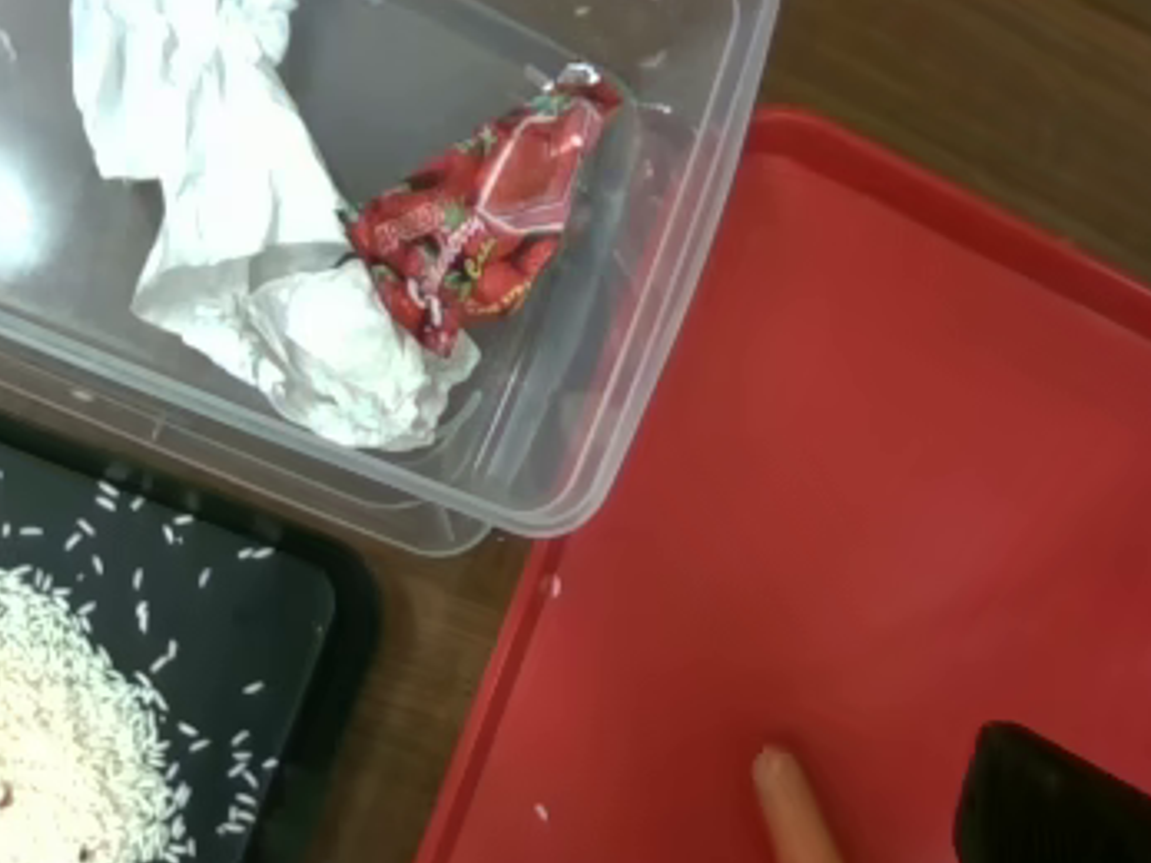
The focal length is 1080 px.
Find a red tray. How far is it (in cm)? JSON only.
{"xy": [943, 529], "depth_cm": 41.5}
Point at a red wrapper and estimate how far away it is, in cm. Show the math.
Location: (456, 240)
Edges: (464, 143), (546, 263)
Apparent span = √((546 - 464)² + (263 - 143)²) = 145 px
Real span ≈ 5.0 cm
Depth = focal length × real span / apparent span = 1080 × 5.0 / 145 = 37.2 cm
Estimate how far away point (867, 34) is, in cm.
43.2
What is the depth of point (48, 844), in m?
0.334
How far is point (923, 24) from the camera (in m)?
0.438
